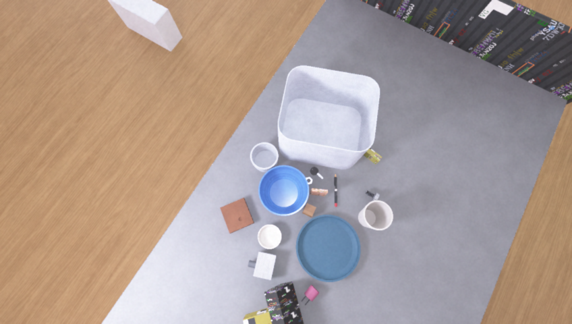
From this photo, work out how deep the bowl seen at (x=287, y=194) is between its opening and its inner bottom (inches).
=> 2
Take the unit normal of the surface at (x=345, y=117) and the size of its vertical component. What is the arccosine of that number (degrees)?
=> 0
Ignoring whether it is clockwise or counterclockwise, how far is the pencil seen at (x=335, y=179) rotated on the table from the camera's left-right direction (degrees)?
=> 88
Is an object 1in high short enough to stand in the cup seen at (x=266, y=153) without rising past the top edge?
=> Yes.
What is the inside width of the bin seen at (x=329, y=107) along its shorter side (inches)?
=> 8
